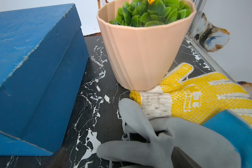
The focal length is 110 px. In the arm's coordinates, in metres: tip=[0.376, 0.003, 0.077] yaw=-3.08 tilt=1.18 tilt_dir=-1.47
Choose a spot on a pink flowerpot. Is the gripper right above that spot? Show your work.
Pink flowerpot: at (141, 49)
Spot straight below the gripper: (123, 162)
Error right in the image ≈ 0.029 m
Error up in the image ≈ 0.099 m
Image right, in the arm's axes = (cos(yaw), sin(yaw)) = (cos(-3.08), sin(-3.08)) = (-0.998, -0.062)
Image up, in the arm's axes = (-sin(yaw), cos(yaw)) = (0.062, -0.998)
Move = error right * image right + error up * image up = 0.029 * (-0.998, -0.062) + 0.099 * (0.062, -0.998) = (-0.023, -0.101) m
Goal = tip + move = (0.376, 0.003) + (-0.023, -0.101) = (0.353, -0.098) m
Length of the move = sqrt((-0.023)^2 + (-0.101)^2) = 0.104 m
Lined up (within 0.02 m)? 0.104 >= 0.02, so no
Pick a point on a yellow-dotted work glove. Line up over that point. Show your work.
Yellow-dotted work glove: at (202, 94)
Spot straight below the gripper: (123, 162)
Error right in the image ≈ 0.135 m
Error up in the image ≈ 0.093 m
Image right, in the arm's axes = (cos(yaw), sin(yaw)) = (cos(-3.08), sin(-3.08)) = (-0.998, -0.062)
Image up, in the arm's axes = (-sin(yaw), cos(yaw)) = (0.062, -0.998)
Move = error right * image right + error up * image up = 0.135 * (-0.998, -0.062) + 0.093 * (0.062, -0.998) = (-0.129, -0.101) m
Goal = tip + move = (0.376, 0.003) + (-0.129, -0.101) = (0.247, -0.098) m
Length of the move = sqrt((-0.129)^2 + (-0.101)^2) = 0.164 m
Already lined up (within 0.02 m)? 0.164 >= 0.02, so no
